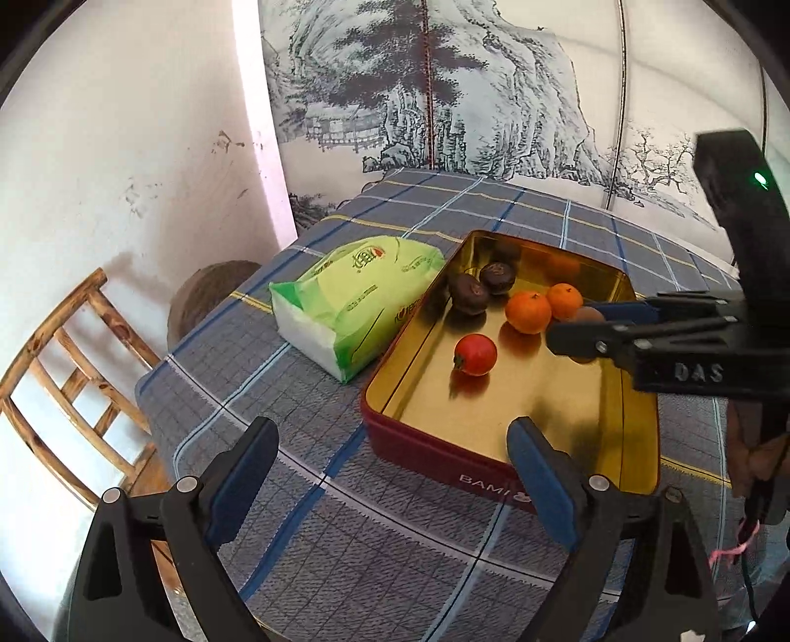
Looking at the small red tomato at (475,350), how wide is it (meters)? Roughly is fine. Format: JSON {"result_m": 0.03}
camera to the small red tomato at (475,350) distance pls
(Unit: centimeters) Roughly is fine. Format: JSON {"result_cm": 21}
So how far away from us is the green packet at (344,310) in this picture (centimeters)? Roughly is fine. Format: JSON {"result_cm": 20}
